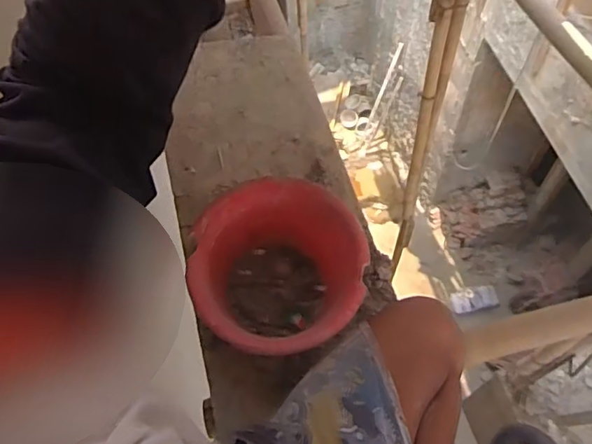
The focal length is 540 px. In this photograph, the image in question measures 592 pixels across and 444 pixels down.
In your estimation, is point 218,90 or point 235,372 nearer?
point 235,372

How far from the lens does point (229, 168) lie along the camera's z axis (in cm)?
107.5

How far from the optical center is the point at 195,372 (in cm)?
94.3

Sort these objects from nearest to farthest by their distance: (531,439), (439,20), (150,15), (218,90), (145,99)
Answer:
(150,15) → (145,99) → (531,439) → (218,90) → (439,20)

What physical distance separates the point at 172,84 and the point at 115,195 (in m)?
0.26

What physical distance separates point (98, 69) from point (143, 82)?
0.079ft

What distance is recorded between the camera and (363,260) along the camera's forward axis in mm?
772

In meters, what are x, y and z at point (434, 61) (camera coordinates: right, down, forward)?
(0.629, -0.731, 2.451)

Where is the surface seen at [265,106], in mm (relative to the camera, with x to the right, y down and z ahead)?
(-66, -252, 1172)

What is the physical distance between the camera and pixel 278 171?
101.3cm

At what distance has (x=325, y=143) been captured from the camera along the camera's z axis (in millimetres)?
1111

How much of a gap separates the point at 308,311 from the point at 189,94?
1.822ft

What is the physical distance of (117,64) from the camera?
0.944 ft

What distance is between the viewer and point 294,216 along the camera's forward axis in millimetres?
833

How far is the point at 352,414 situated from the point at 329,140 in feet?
2.02

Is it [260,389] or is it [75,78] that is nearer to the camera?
[75,78]

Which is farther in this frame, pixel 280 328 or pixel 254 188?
pixel 280 328

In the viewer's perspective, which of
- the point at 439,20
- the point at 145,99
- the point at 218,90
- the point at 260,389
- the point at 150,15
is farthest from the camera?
the point at 439,20

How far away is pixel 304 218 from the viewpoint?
832mm

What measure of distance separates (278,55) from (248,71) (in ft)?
0.25

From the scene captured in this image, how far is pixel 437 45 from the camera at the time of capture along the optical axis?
2323 millimetres

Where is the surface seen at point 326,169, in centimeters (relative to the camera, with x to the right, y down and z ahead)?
(6.0, -10.3, 106.9)

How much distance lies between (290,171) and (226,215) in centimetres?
27.0
